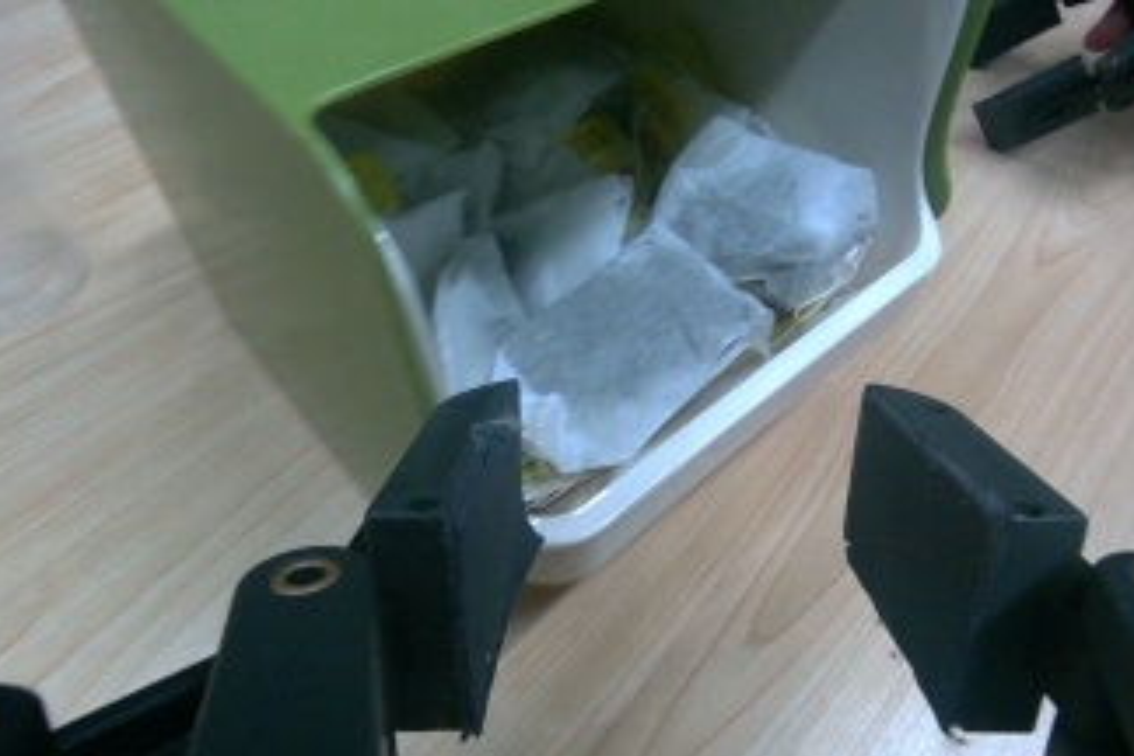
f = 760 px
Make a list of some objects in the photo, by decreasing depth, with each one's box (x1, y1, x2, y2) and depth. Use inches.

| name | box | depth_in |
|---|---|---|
| white tea bag | [483, 35, 626, 206] | 7.9 |
| white tea bag | [494, 175, 634, 312] | 7.2 |
| white tea bag | [654, 119, 878, 312] | 7.1 |
| white tea bag | [385, 192, 466, 301] | 6.5 |
| white tea bag | [494, 228, 774, 472] | 6.2 |
| white tea bag | [430, 234, 525, 392] | 5.9 |
| green and white box | [70, 0, 990, 584] | 4.1 |

